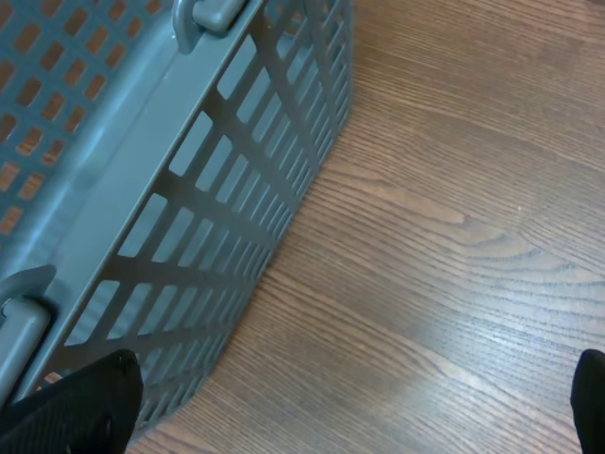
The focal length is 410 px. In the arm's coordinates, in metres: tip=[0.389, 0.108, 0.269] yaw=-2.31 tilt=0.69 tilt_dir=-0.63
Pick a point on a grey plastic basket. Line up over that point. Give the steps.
Grey plastic basket: at (143, 131)
Going straight down, the gripper lands at: (378, 337)
Error right in the picture ≈ -0.067 m
Error up in the picture ≈ 0.070 m
Picture right, in the arm's axes = (cos(yaw), sin(yaw)) = (cos(-2.31), sin(-2.31)) = (-0.674, -0.739)
Picture up, in the arm's axes = (-sin(yaw), cos(yaw)) = (0.739, -0.674)
Move = error right × picture right + error up × picture up = -0.067 × (-0.674, -0.739) + 0.070 × (0.739, -0.674) = (0.097, 0.002) m
New position = tip + move = (0.389, 0.108) + (0.097, 0.002) = (0.486, 0.110) m
Length of the move = √(0.097² + 0.002²) = 0.097 m
Lined up to begin with (within 0.02 m)? 0.097 ≥ 0.02, so no
